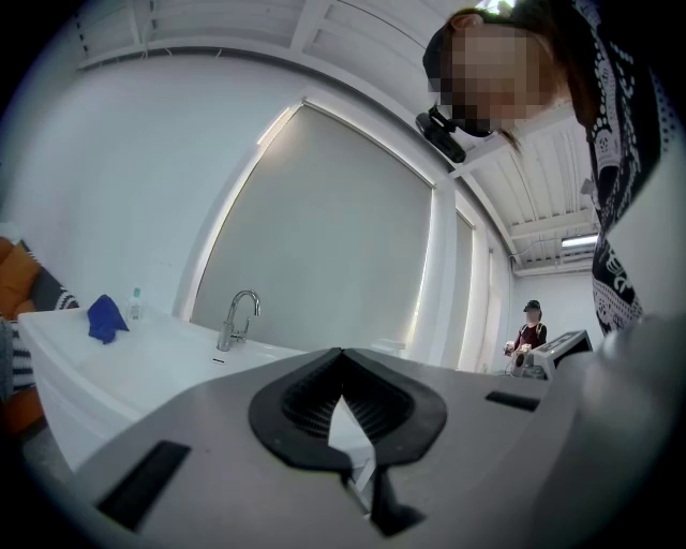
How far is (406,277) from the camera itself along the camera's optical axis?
128.3 cm

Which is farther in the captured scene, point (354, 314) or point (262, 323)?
point (354, 314)

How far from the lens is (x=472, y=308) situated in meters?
1.733

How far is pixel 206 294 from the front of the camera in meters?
0.680

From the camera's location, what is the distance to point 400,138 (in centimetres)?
119.6

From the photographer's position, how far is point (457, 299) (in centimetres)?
161.3

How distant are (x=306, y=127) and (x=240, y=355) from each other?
5.001ft

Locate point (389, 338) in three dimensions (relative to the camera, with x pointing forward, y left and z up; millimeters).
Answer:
(1166, -384, -512)

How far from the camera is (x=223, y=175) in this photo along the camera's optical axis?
60.4 centimetres

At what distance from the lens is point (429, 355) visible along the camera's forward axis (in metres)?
1.121

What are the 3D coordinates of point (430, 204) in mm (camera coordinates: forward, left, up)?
(1536, -975, 732)

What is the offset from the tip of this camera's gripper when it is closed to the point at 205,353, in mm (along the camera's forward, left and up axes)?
(332, 488, -237)

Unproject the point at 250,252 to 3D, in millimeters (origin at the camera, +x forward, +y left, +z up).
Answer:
(796, 477, 105)

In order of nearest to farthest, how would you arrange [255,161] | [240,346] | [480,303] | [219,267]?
1. [240,346]
2. [219,267]
3. [255,161]
4. [480,303]

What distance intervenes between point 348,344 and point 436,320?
763mm

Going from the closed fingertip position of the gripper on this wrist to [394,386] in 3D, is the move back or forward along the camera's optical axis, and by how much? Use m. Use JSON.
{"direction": "back", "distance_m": 0.053}

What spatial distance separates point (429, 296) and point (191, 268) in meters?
1.642

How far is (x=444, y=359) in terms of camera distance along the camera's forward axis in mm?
1456

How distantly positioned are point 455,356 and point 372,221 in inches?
72.20

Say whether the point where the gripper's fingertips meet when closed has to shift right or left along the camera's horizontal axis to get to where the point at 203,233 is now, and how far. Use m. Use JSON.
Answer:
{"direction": "left", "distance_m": 0.624}

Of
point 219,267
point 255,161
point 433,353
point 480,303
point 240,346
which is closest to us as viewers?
point 240,346

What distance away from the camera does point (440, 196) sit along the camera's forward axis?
4.947 feet

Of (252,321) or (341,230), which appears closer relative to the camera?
(252,321)

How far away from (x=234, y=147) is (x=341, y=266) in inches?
36.22

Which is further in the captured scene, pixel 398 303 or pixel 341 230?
pixel 398 303

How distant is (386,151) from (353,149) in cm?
41.6

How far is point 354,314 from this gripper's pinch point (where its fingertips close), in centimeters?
96.0
